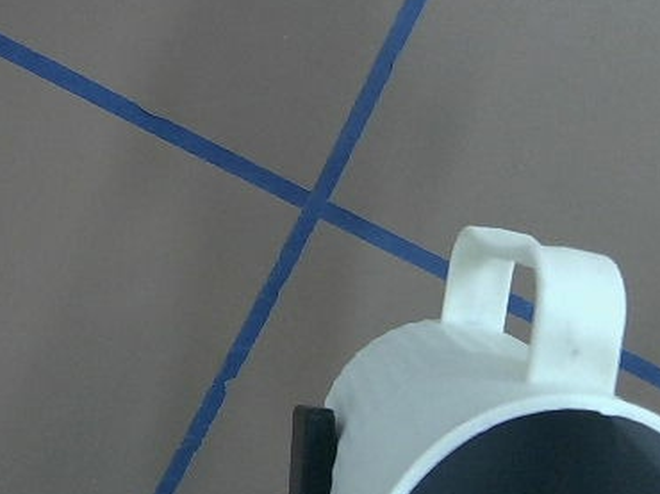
Find the depth of point column 655, row 257. [metres] No need to be exact. 0.44m
Estimate the true distance between point column 2, row 202 and point column 284, row 159. [metres] No need to be exact. 0.14m
Between point column 207, row 213 and point column 655, row 257, what's the distance? [metres] No need to be exact. 0.23m
Find the distance between point column 288, row 368 and the camera. [metres] No need to be exact. 0.43m
What's the camera's distance to point column 284, row 159? [metres] No need to be exact. 0.41m
